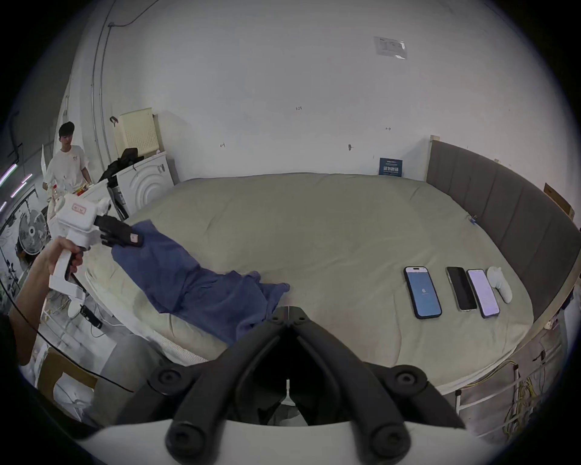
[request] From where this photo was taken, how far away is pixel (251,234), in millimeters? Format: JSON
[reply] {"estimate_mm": 556}
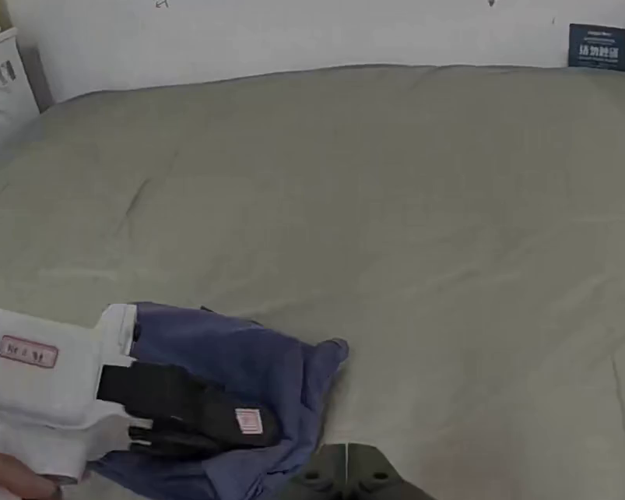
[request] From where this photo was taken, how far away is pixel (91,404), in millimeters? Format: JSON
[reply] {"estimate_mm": 221}
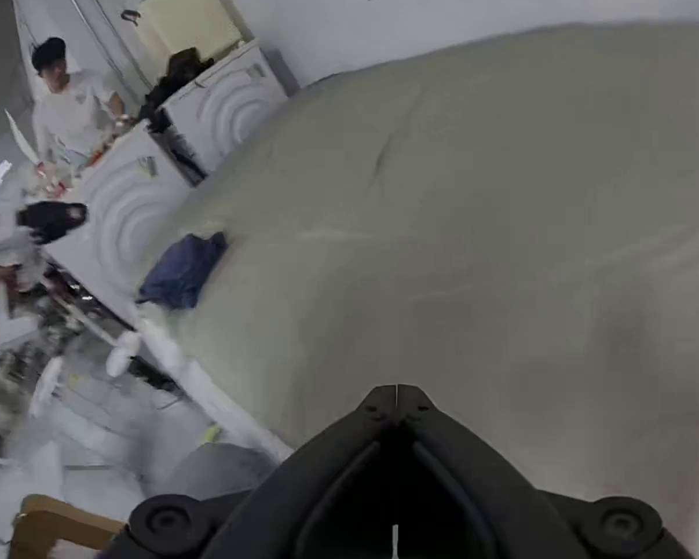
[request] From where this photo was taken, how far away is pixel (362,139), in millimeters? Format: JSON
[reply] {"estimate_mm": 629}
